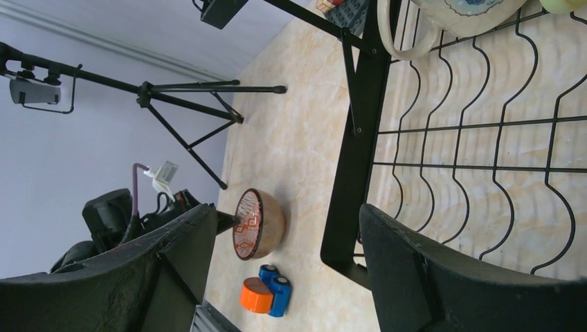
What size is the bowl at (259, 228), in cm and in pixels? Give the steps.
Actual size: about 11.2 cm
Edges: (254, 258), (265, 192)
Size in pixels = sqrt((265 - 254)^2 + (258 - 192)^2) = 67 px
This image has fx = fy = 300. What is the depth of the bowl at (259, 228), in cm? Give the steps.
Depth = focal length * actual size / size in pixels = 300 * 11.2 / 67 = 50.1 cm
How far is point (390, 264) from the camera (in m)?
0.104
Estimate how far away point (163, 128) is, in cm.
90.1
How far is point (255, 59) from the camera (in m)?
0.865
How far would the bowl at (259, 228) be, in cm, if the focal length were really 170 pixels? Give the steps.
Depth = focal length * actual size / size in pixels = 170 * 11.2 / 67 = 28.4 cm
